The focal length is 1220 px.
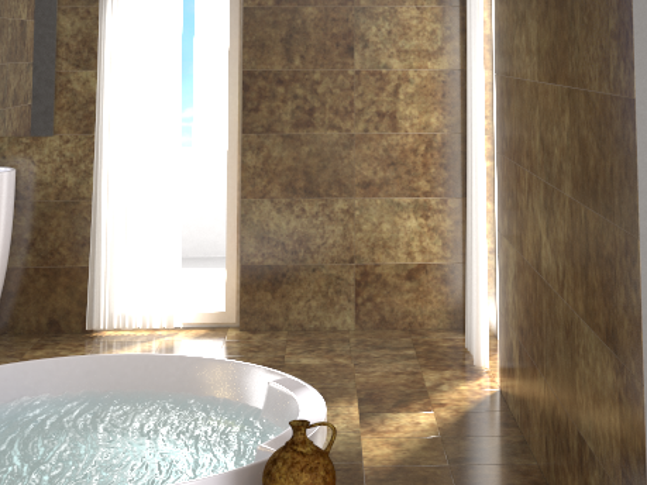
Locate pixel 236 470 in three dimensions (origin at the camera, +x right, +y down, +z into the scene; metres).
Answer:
(-0.28, 0.70, 4.31)

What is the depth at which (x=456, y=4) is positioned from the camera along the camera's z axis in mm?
6878

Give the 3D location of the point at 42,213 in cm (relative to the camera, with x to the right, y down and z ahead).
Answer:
(-156, -17, 706)

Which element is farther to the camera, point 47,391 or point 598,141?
point 47,391

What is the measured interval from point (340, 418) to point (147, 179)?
2344mm

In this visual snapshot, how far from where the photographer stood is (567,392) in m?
4.31

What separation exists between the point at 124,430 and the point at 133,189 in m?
2.10

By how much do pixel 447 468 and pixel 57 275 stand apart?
297cm

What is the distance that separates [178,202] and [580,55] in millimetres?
3630

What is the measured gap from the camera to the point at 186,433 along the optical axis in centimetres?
514

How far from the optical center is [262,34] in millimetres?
6905

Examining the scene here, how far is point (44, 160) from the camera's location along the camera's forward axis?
7013 millimetres

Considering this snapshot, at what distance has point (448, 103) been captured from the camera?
6966 millimetres

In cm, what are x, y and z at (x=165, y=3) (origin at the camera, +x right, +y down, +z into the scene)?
(-90, -131, 685)

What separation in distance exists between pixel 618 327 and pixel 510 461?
1.61 m

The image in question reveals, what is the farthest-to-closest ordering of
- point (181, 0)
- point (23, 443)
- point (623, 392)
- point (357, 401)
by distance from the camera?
point (181, 0) > point (357, 401) > point (23, 443) > point (623, 392)

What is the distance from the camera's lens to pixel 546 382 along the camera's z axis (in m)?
4.71

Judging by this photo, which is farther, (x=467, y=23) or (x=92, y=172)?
(x=92, y=172)

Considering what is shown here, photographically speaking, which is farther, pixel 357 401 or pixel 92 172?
pixel 92 172

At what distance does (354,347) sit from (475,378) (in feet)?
2.74

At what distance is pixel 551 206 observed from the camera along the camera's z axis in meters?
4.43

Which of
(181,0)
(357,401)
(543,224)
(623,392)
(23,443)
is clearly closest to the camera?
(623,392)

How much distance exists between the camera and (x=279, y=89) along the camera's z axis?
6953 mm
